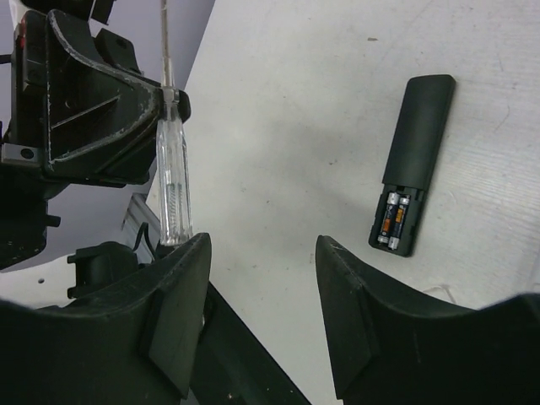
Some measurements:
### Point to a slim black plastic remote control.
415,136

